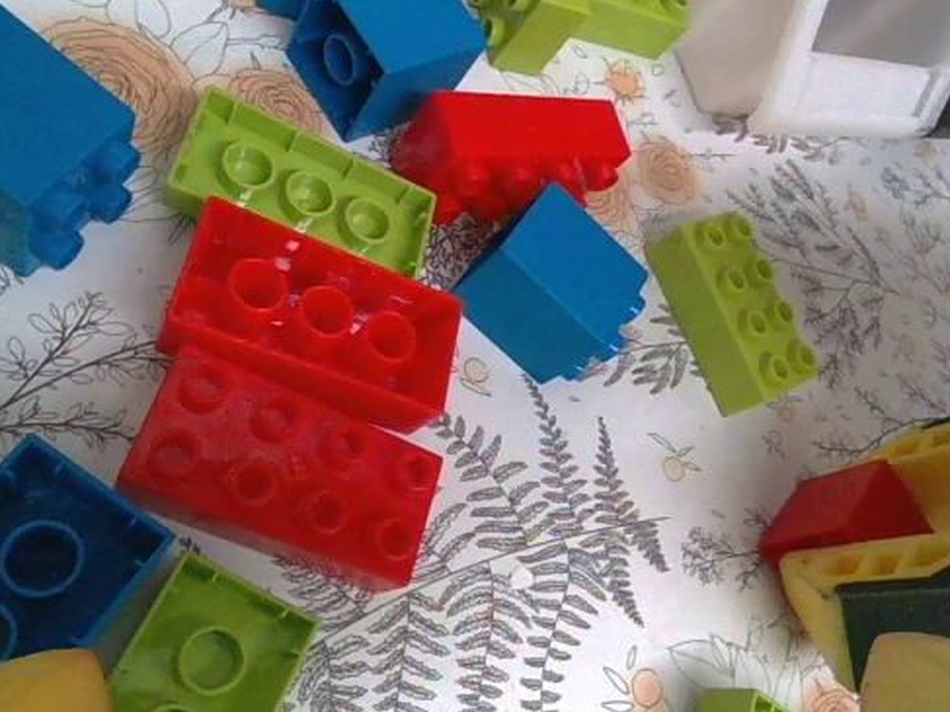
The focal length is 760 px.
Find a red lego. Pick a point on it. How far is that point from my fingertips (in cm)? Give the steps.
Where the fingertips would meet: at (483, 681), depth ~ 9.4 cm
Red lego: at (843, 506), depth ~ 23.2 cm
Forward = object depth - fingertip depth = 23.2 - 9.4 = 13.8 cm
Right of the fingertips ~ 11.3 cm
Down from the fingertips ~ -0.3 cm
Straight-line distance = sqrt(forward**2 + right**2 + down**2) = sqrt(13.8**2 + 11.3**2 + (-0.3)**2) = 17.8 cm
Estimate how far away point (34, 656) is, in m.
0.087
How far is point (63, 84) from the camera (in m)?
0.148
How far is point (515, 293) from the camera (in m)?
0.199
